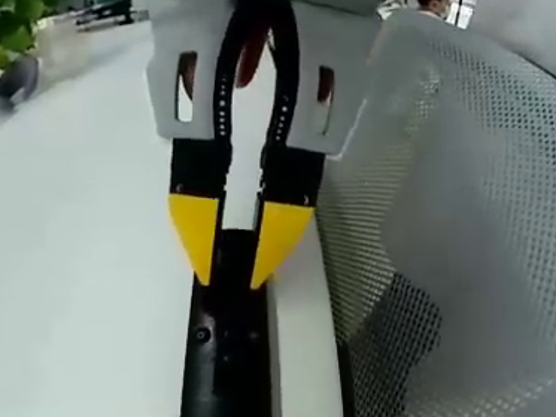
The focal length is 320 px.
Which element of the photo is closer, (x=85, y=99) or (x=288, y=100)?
(x=288, y=100)

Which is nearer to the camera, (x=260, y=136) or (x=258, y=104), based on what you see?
(x=260, y=136)

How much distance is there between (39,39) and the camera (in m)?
0.398

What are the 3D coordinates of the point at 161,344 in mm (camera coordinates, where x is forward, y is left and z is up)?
(135, 56, -65)

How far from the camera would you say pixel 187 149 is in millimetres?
120

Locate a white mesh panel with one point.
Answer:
[513, 307]

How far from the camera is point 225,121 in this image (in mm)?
121

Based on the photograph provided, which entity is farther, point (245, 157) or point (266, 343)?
point (245, 157)

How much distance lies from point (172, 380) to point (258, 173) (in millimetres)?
169

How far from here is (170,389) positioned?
11.9 cm

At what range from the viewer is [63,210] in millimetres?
201

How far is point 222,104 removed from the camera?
11.8cm

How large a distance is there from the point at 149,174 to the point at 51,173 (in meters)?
0.106

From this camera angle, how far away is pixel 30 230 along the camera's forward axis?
7.20 inches

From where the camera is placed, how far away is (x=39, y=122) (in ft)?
1.089

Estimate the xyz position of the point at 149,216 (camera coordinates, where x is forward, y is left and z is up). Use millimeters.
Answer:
(202, 87, -4)

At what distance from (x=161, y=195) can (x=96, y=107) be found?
0.240 m

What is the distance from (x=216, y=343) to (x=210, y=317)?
0.52 inches
